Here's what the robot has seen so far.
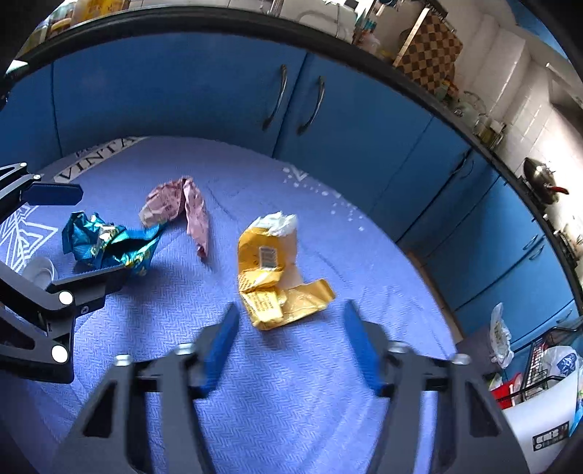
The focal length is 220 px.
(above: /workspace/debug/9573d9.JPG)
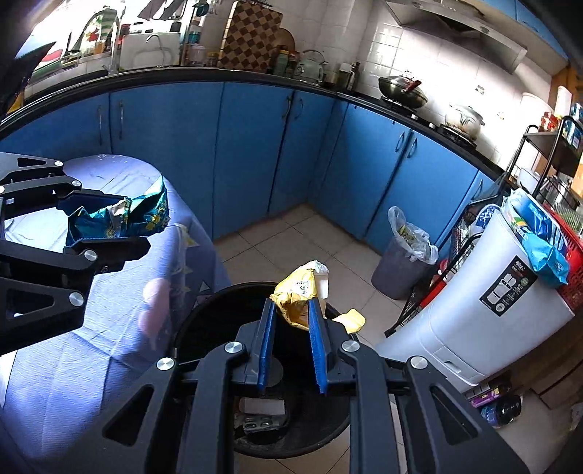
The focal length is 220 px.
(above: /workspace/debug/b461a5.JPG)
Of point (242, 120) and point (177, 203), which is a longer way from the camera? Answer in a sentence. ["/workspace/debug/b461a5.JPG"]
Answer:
Point (242, 120) is the more distant one.
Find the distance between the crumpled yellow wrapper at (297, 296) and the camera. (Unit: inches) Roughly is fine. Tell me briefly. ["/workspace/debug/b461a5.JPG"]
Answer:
6 inches.
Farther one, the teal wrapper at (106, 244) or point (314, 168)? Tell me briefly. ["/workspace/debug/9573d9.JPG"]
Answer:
Farther: point (314, 168)
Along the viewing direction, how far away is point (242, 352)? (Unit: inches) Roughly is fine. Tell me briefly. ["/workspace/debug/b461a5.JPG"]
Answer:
3 inches from the camera.
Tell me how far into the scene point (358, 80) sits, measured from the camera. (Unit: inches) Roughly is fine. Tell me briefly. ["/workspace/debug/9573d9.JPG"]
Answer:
Looks like 11 inches.
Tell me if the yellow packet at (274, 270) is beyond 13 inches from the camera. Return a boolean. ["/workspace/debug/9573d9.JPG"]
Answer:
false
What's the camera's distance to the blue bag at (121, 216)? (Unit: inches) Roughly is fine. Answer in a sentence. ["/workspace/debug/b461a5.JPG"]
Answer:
The blue bag at (121, 216) sits about 4 inches away.
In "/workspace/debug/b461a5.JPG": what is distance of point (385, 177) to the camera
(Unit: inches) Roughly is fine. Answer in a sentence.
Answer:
Point (385, 177) sits about 41 inches away.
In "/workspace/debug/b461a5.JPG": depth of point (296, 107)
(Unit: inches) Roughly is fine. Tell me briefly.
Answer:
Close to 34 inches.
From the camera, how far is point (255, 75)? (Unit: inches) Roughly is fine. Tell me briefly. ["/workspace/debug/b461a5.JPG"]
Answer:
25 inches from the camera.
